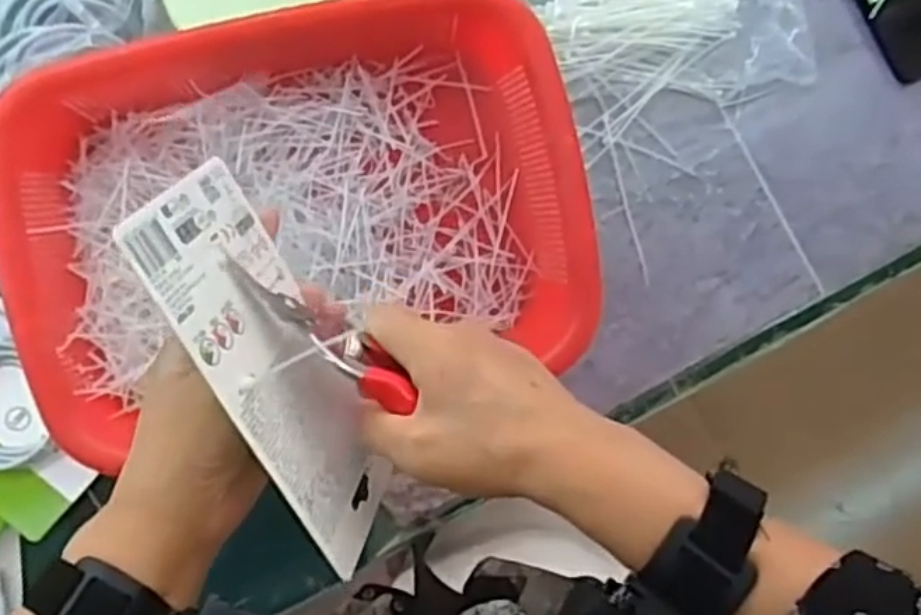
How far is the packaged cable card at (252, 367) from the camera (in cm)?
39.4
